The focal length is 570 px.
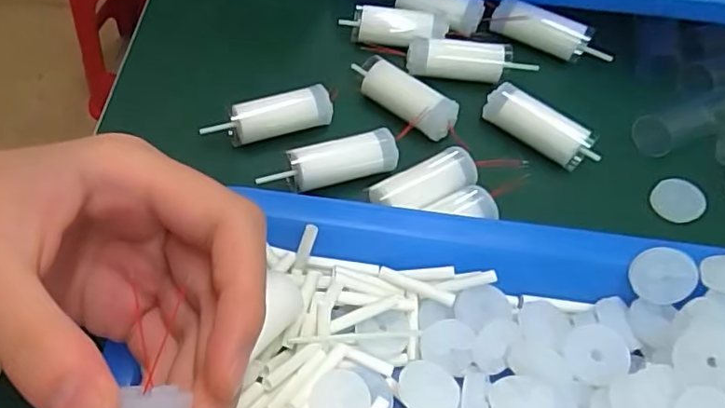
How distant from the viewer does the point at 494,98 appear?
306mm

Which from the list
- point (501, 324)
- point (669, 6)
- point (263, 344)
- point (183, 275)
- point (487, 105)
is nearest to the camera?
point (183, 275)

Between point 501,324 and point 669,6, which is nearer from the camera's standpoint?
point 501,324

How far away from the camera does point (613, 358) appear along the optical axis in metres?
0.22

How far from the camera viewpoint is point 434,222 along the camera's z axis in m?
0.24

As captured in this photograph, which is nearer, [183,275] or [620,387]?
[183,275]

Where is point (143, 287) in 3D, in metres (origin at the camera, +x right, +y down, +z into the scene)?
(-0.067, 0.025, 0.166)

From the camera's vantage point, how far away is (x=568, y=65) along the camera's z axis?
0.35 metres

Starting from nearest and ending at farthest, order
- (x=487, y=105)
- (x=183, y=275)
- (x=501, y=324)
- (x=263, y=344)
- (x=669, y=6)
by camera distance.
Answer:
(x=183, y=275) < (x=263, y=344) < (x=501, y=324) < (x=487, y=105) < (x=669, y=6)

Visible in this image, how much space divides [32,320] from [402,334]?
13.8cm

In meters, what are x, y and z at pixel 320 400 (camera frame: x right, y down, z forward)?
(-0.016, 0.068, 0.200)

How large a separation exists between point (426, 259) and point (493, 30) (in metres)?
0.17

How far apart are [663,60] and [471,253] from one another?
0.18m

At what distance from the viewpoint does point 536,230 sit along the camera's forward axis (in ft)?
0.80

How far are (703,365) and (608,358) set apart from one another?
2.7 cm

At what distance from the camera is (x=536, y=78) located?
1.079ft

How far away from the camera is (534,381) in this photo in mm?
213

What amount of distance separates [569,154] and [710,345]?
112 mm

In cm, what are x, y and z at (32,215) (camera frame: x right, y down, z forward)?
(-8.8, 0.3, 14.0)

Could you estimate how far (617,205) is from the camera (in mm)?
303

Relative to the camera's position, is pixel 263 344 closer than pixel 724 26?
Yes

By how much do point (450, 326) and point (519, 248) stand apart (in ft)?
0.14

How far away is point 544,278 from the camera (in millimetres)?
246
